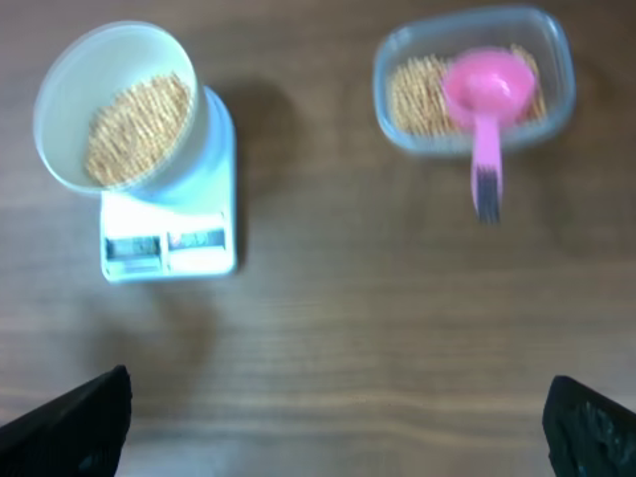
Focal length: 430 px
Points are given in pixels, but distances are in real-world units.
Quick check: how far is pixel (305,86) from pixel (117,135)?
20.3 cm
What's the range from the camera to pixel (305,86)?
47.5 cm
Given 4 cm, is pixel (582,457) nearer the camera than that?
no
Distance, pixel (582,457) to pixel (78,420)?
9.4 cm
Compute the depth of pixel (125,93) in camera coordinates.
46.5 cm
what is distance of pixel (244,316) to the camera
44.0 cm
Estimate the camera's range to pixel (596,435).
7.4 cm
